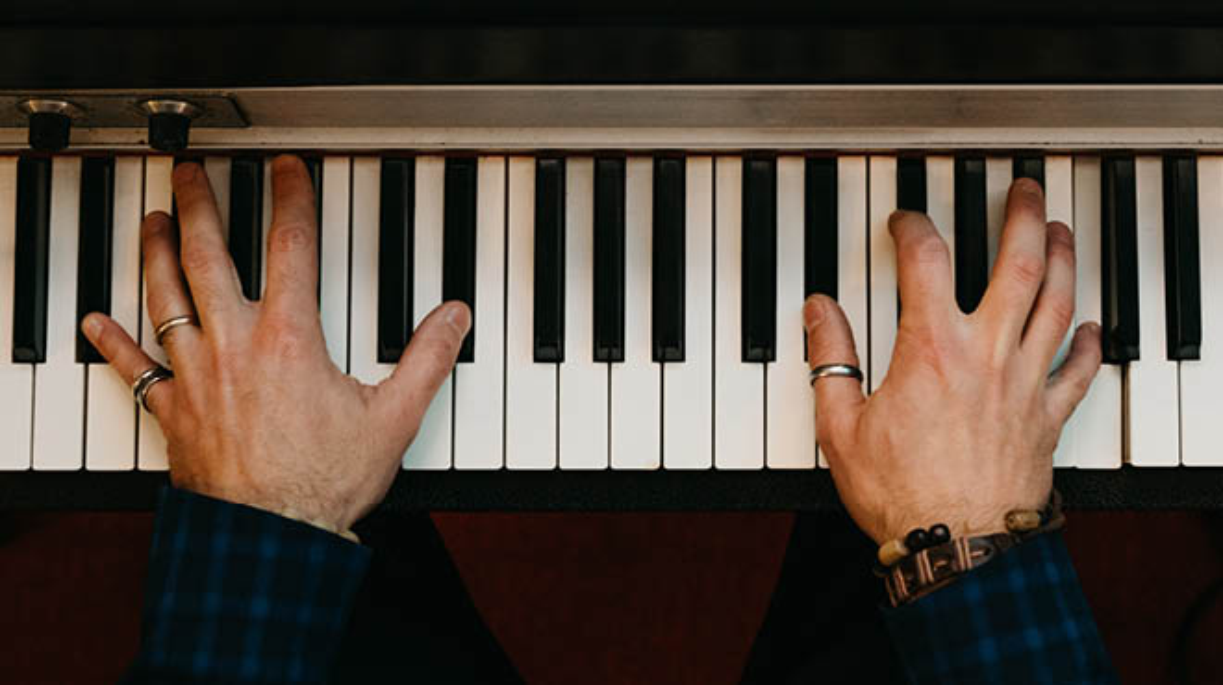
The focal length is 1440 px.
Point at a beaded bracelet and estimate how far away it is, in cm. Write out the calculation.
Location: (957, 552)
Edges: (882, 578), (1060, 511)
Size in pixels = sqrt((1060 - 882)^2 + (578 - 511)^2) = 190 px
Physical size: about 8.1 cm
Depth = focal length * physical size / size in pixels = 1440 * 8.1 / 190 = 61.4 cm
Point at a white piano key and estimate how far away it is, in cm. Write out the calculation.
Location: (1064, 215)
Edges: (1060, 156), (1068, 463)
Size in pixels = sqrt((1068 - 1060)^2 + (463 - 156)^2) = 307 px
Physical size: about 13.9 cm
Depth = focal length * physical size / size in pixels = 1440 * 13.9 / 307 = 65.2 cm
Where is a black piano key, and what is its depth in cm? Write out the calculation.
Location: (1181, 258)
Edges: (1179, 154), (1185, 358)
Size in pixels = sqrt((1185 - 1179)^2 + (358 - 154)^2) = 204 px
Physical size: about 9.1 cm
Depth = focal length * physical size / size in pixels = 1440 * 9.1 / 204 = 64.2 cm
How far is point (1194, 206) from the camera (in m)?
0.647
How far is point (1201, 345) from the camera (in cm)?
65.1
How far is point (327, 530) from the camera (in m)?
0.623
